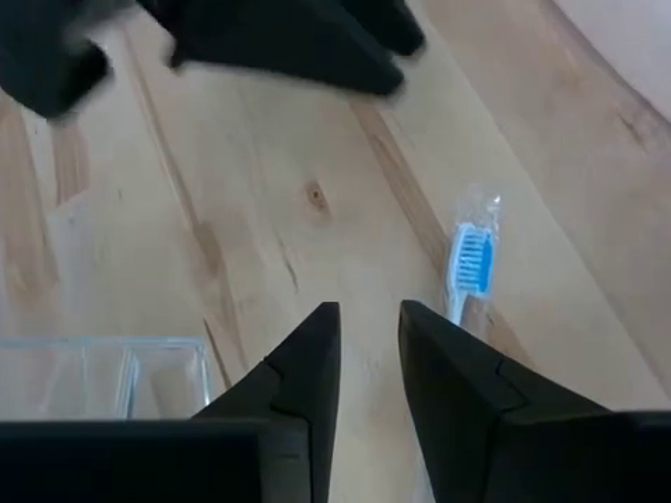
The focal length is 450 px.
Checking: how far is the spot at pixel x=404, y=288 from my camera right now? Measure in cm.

about 21.0 cm

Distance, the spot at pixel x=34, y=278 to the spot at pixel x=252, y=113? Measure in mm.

about 178 mm

